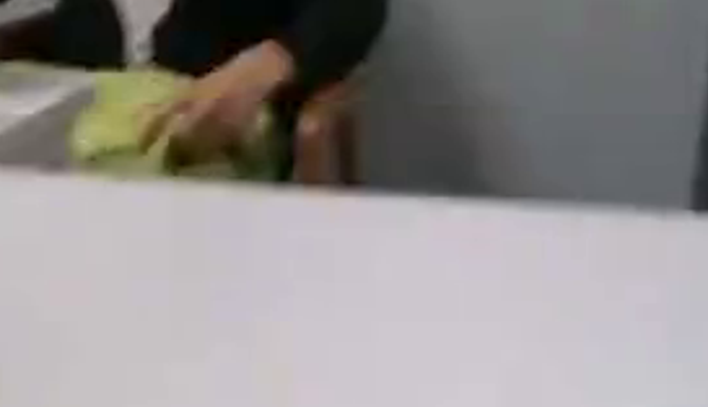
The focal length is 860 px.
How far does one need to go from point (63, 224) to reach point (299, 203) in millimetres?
145

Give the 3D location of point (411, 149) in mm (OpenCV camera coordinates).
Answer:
(135, -120, 1922)

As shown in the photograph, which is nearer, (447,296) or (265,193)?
(447,296)

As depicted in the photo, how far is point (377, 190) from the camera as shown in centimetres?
196.6

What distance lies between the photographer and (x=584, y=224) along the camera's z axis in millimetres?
582

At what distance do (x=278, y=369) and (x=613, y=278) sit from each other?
21.1 cm

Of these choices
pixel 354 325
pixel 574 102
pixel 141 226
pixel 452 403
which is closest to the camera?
pixel 452 403

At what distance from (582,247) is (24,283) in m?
0.324

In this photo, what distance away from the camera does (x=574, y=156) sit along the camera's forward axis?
73.37 inches

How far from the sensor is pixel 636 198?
1870mm

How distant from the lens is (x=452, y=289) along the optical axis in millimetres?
493

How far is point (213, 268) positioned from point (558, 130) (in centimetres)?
144.2

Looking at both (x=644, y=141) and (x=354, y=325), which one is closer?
(x=354, y=325)

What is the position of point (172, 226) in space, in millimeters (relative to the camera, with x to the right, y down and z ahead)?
(-110, 15, 580)

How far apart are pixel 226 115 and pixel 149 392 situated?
65.3cm

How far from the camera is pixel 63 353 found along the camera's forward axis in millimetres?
438

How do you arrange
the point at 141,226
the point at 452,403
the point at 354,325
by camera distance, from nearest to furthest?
1. the point at 452,403
2. the point at 354,325
3. the point at 141,226

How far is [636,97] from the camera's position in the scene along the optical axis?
1794 mm

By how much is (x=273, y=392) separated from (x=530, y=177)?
1.562 m

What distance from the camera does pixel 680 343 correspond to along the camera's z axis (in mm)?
430

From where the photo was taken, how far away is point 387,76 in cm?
187.6

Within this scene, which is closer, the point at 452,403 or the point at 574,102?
the point at 452,403

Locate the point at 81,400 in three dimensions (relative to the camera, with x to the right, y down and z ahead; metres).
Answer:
(-0.114, 0.086, 0.401)
